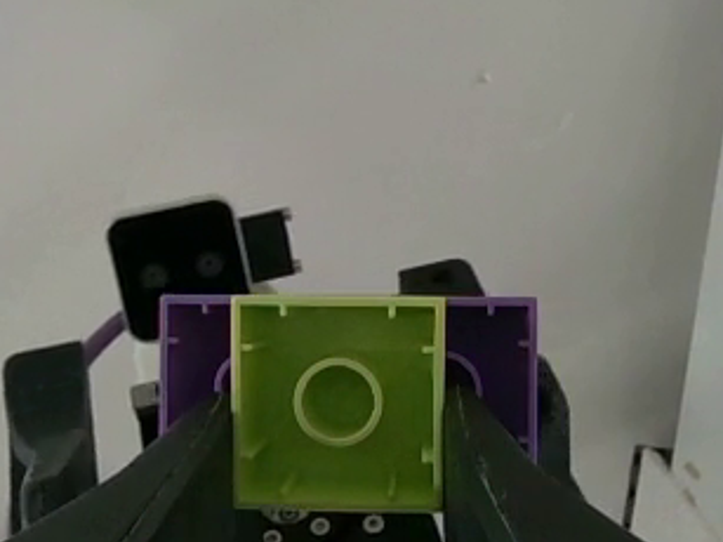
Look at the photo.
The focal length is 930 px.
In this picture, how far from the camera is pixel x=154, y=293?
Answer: 30.6 centimeters
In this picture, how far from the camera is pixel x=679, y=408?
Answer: 74.2 centimeters
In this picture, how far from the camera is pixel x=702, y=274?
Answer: 65.4 centimeters
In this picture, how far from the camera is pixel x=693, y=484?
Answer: 62.6 centimeters
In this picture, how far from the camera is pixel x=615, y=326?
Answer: 73.2 centimeters
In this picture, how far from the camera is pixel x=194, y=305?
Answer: 16.0 centimeters
